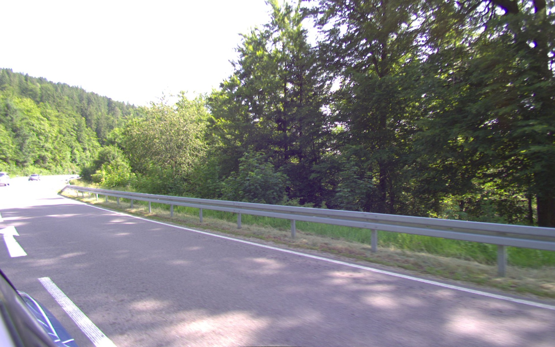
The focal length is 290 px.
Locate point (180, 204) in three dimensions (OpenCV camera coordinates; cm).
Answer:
(-330, 111, 1029)

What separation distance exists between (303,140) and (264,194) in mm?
9986

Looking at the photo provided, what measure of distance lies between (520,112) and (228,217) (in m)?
11.5

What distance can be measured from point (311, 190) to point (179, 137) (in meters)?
26.1

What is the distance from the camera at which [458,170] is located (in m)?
13.7

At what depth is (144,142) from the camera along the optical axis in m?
41.4

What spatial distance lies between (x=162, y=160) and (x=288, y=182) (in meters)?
26.5

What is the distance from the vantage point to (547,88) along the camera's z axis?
10594mm

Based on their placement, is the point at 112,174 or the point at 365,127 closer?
the point at 365,127

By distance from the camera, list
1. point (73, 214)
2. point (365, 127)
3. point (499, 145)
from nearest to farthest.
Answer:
1. point (499, 145)
2. point (73, 214)
3. point (365, 127)

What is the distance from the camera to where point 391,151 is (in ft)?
52.1

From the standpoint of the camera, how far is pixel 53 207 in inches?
590

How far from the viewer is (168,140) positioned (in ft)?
120

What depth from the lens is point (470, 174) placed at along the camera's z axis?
13212 millimetres

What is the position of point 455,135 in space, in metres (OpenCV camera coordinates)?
(7.01, -1.38, 11.08)

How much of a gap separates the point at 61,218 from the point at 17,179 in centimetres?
7278

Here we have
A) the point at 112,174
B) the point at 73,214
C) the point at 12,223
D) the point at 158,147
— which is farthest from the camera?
the point at 158,147

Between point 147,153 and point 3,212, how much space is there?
2681cm

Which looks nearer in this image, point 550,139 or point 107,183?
point 550,139

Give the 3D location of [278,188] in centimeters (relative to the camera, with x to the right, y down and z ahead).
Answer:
(23, 64, 1166)

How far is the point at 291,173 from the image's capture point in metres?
22.5

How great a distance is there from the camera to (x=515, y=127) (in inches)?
430
